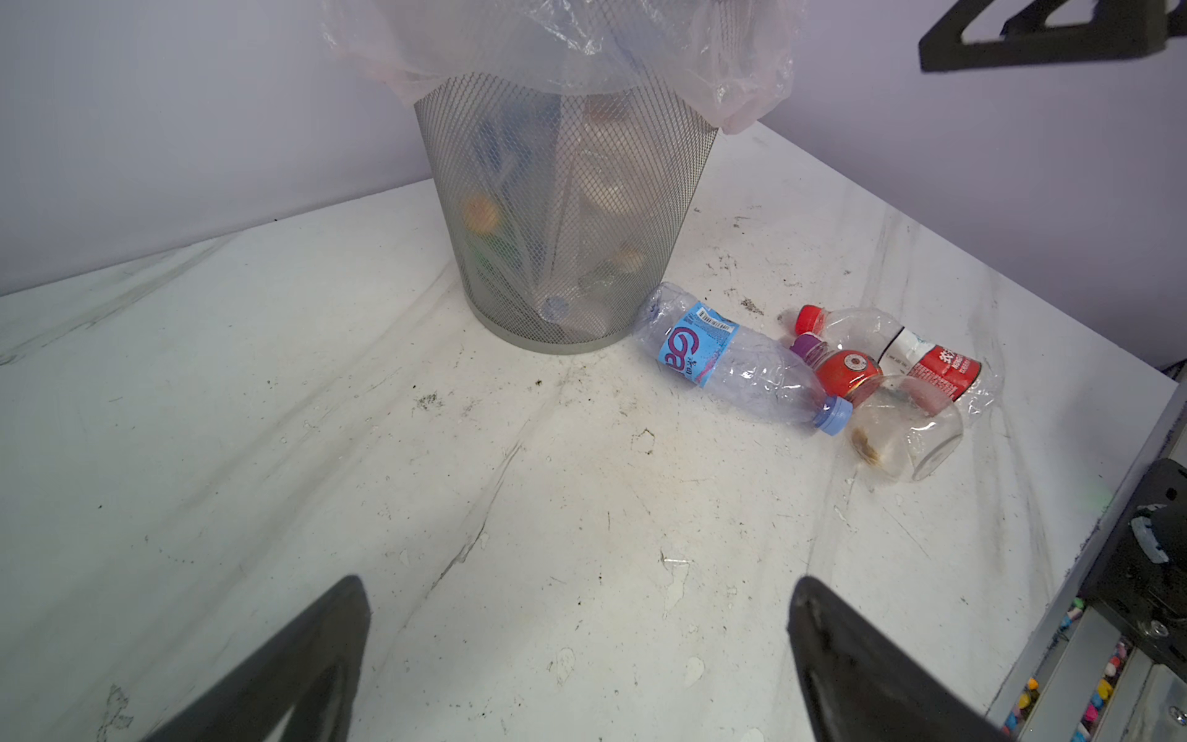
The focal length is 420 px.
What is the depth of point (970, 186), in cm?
59.7
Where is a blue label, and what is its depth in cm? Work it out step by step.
Pixel: (698, 338)
Edge pixels: (673, 328), (721, 356)
Size in the image = sqrt((721 - 673)^2 + (356 - 328)^2) = 56 px
Real size: about 4.7 cm
Distance from the camera = focal length * real size / size in the image = 420 * 4.7 / 56 = 35.2 cm
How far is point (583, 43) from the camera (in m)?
0.19
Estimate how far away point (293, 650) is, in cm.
7.1
